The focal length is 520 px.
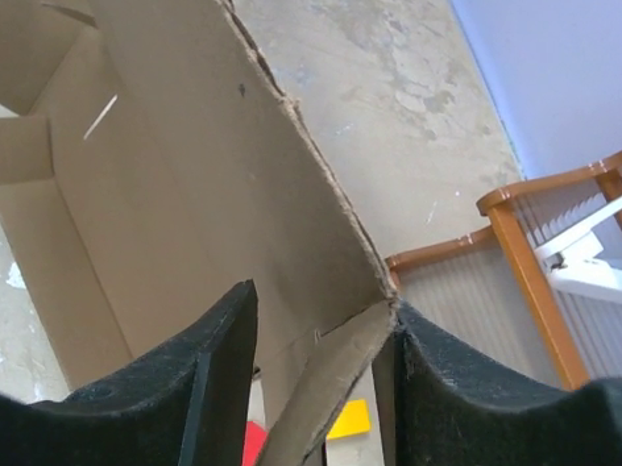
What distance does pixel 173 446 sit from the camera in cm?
6.3

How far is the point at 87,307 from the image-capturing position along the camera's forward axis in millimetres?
453

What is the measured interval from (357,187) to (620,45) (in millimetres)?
297

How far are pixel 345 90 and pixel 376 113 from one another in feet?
0.152

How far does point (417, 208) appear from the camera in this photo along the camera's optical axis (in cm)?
58.0

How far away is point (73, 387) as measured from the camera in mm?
428

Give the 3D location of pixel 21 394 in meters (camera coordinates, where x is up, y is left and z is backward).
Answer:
(-0.132, 0.237, -0.420)

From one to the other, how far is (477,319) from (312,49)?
1.220ft

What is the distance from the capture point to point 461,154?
62.6cm

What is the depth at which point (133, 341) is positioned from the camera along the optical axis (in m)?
0.445

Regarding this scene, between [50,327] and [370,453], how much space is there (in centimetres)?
30.3

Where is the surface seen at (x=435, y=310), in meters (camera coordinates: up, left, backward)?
(-0.080, -0.130, -0.537)

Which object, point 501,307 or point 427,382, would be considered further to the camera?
point 501,307

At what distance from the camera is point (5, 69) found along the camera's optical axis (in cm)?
44.8

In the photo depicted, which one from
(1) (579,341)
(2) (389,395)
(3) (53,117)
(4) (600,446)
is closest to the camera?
(4) (600,446)

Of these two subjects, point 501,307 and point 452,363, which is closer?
point 452,363

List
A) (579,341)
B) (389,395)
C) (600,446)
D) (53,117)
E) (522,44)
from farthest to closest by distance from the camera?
(522,44) > (53,117) > (579,341) > (389,395) > (600,446)

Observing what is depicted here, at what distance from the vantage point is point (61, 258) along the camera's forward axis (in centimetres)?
46.4

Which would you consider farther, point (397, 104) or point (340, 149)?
point (397, 104)

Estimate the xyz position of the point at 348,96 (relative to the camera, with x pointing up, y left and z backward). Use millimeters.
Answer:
(162, -45, -618)

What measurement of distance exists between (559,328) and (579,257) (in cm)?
5.5

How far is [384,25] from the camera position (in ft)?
2.222

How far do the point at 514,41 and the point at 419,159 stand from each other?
0.203 meters
